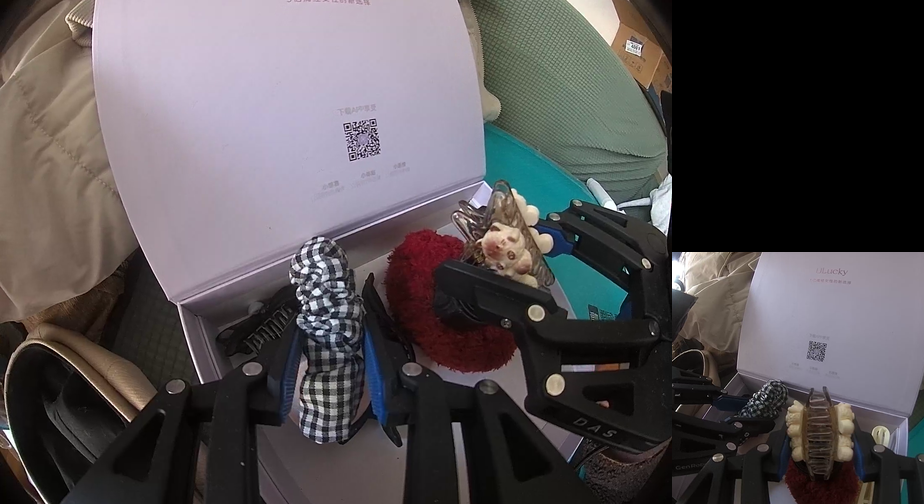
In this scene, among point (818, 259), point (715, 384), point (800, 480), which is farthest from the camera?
point (715, 384)

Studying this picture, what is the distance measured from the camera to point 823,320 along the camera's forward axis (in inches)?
5.77

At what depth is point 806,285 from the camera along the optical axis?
0.485 feet

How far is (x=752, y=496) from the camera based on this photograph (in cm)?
4.6

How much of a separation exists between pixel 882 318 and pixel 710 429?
0.569 ft

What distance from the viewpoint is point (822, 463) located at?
0.087 metres

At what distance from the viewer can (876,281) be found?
11.7cm

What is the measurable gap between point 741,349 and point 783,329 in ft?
0.232

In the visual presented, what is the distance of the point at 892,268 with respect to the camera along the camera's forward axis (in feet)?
0.349

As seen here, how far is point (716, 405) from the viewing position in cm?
14.6

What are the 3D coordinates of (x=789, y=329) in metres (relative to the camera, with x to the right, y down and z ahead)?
(-0.011, -0.053, 0.164)

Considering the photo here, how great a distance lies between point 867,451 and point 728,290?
0.821ft

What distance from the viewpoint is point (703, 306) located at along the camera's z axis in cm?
17.4

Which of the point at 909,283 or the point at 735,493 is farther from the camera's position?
the point at 735,493

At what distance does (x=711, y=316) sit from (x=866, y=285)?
203 mm

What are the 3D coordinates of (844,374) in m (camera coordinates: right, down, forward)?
(0.045, -0.004, 0.147)

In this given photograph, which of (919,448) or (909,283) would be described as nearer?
(909,283)

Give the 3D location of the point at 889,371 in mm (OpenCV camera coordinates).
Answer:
(87, -6, 127)

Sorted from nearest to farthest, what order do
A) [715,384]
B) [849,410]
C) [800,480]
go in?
[849,410] < [800,480] < [715,384]

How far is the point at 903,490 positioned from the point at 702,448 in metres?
0.213

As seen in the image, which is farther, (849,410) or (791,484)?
(791,484)

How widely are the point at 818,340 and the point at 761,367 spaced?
0.262ft

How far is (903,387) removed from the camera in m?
0.123
